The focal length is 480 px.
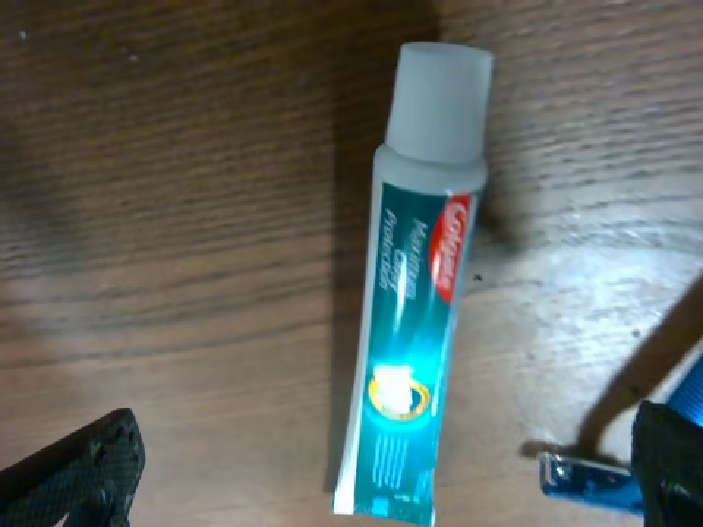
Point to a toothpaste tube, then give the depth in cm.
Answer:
(410, 294), 9.7 cm

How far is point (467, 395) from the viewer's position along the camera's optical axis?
0.455 ft

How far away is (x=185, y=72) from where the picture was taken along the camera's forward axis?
3.88 inches

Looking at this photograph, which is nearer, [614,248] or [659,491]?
[659,491]

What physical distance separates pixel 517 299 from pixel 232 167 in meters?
0.078

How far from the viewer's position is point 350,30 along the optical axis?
0.306 feet

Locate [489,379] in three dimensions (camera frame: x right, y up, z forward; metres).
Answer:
(0.040, -0.034, 0.136)

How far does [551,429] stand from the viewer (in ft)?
0.474

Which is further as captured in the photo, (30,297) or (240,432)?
(240,432)

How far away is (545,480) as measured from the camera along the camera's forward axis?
14.5 centimetres

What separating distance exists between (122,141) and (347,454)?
0.103 meters

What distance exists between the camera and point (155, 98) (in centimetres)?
10.1

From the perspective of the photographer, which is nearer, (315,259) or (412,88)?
(412,88)

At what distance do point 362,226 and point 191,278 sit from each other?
46 mm

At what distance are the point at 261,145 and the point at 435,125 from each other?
0.137 feet

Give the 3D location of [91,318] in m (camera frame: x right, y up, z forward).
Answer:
(-0.070, -0.015, 0.130)

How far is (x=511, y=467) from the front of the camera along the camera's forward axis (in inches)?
6.05

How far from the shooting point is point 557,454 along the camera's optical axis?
150 millimetres
